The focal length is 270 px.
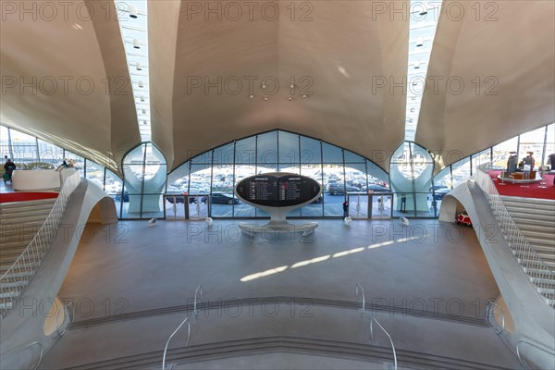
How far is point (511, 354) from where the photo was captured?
20.2 feet

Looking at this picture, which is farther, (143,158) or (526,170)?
(143,158)

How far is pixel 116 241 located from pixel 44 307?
296 inches

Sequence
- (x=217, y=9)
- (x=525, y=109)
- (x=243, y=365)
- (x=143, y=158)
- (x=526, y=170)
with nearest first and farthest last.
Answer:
(x=243, y=365), (x=217, y=9), (x=526, y=170), (x=525, y=109), (x=143, y=158)

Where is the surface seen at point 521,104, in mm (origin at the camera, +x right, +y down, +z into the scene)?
(12731, -4228, 14312)

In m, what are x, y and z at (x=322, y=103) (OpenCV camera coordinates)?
(2.64, -4.82, 16.12)

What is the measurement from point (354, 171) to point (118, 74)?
52.2 ft

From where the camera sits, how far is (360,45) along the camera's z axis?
1074cm

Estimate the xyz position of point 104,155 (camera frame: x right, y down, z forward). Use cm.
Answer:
(-1182, -199, 1867)

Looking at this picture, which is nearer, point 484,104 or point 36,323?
point 36,323

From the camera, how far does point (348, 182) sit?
20.4 metres

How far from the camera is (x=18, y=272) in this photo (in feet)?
24.5

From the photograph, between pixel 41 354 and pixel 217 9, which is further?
pixel 217 9

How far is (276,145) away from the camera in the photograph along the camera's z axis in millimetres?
21234

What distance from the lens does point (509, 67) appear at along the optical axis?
11.5m

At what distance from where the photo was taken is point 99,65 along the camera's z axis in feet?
36.7

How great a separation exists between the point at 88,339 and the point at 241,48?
11274 millimetres

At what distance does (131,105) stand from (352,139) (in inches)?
544

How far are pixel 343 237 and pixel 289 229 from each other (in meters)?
2.92

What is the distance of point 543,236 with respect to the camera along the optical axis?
826cm

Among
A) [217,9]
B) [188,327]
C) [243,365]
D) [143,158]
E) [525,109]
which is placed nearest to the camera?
[243,365]

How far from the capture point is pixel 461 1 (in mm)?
9055

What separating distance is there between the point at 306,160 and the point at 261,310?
14.3m
